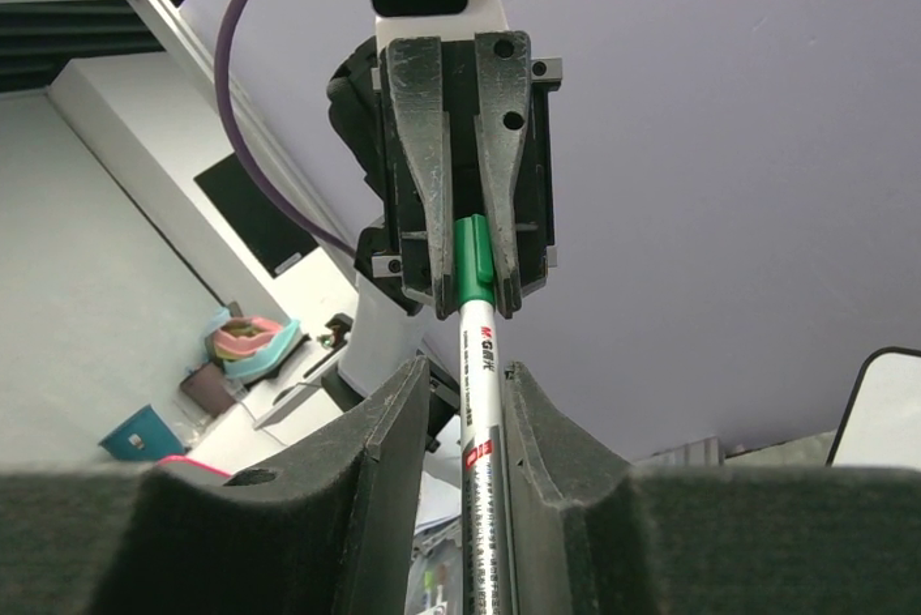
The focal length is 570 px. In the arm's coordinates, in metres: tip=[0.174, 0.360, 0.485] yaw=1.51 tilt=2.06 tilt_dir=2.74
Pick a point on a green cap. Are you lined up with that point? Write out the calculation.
Green cap: at (470, 229)
Spot straight below the gripper: (464, 370)
Offset right in the picture: about 0.018 m
Offset up in the picture: about 0.040 m
Picture right, in the arm's axes = (cos(yaw), sin(yaw)) = (cos(1.51), sin(1.51)) = (0.061, 0.998)
Picture up, in the arm's axes = (-sin(yaw), cos(yaw)) = (-0.998, 0.061)
Move = offset right * picture right + offset up * picture up = 0.018 * (0.061, 0.998) + 0.040 * (-0.998, 0.061) = (-0.039, 0.020) m
Target = tip + move = (0.174, 0.360) + (-0.039, 0.020) = (0.135, 0.380) m
Distance to move = sqrt((-0.039)^2 + 0.020^2) = 0.044 m
Lined up (within 0.02 m)? 0.044 >= 0.02, so no
